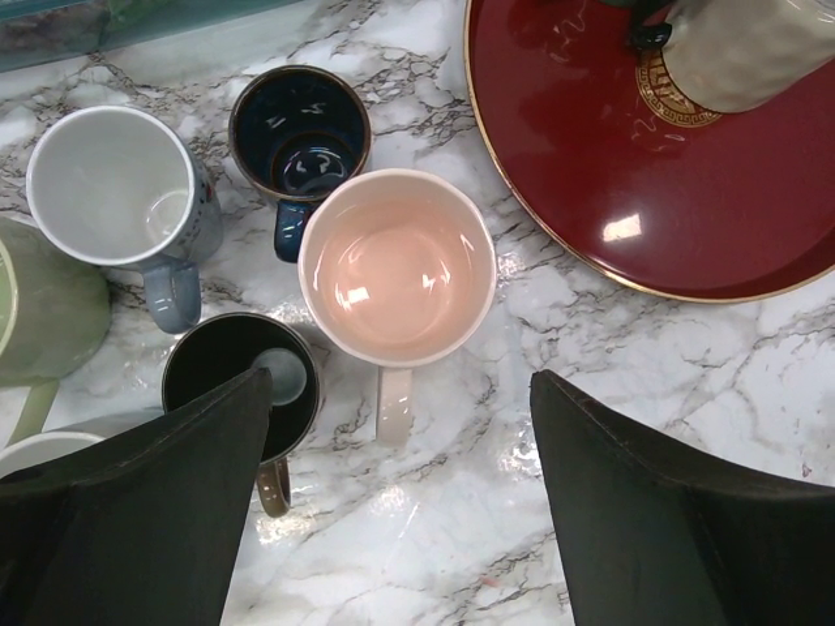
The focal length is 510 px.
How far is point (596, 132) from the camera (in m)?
0.322
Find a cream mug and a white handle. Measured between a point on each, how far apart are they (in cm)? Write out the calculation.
Cream mug: at (395, 257), depth ≈ 28.7 cm
White handle: at (395, 381), depth ≈ 23.1 cm
Gap in the image plane ≈ 6.3 cm
Depth gap = 28.7 - 23.1 = 5.6 cm
Straight-line distance = √(gap in the image plane² + depth gap²) = √(6.3² + 5.6²) = 8.4 cm
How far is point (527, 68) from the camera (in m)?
0.318
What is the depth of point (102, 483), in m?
0.072
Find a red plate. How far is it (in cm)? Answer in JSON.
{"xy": [692, 202], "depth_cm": 32.5}
